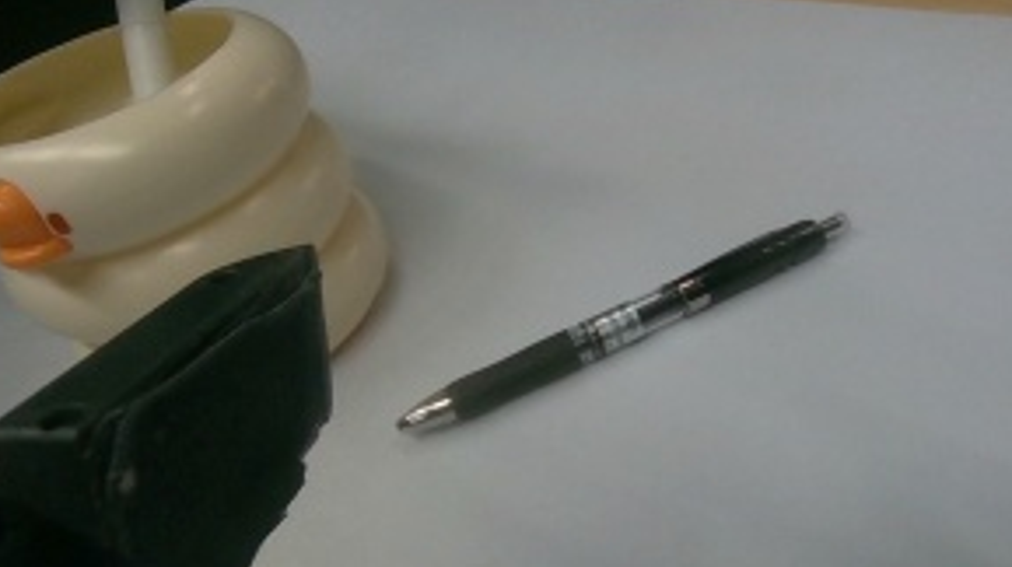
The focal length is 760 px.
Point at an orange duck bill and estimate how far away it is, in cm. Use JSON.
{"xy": [29, 243], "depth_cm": 18.1}
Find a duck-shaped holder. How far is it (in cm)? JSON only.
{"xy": [117, 190], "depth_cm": 18.4}
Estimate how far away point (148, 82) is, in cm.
22.1
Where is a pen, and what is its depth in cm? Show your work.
Position in the image: (793, 243)
Edges: (403, 429), (846, 219)
Span in the image = sqrt((846 - 403)^2 + (429 - 219)^2) = 490 px
Actual span ≈ 14.9 cm
Distance from the camera = focal length * actual span / span in the image = 760 * 14.9 / 490 = 23.1 cm
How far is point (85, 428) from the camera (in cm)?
5.3
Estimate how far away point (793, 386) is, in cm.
20.6
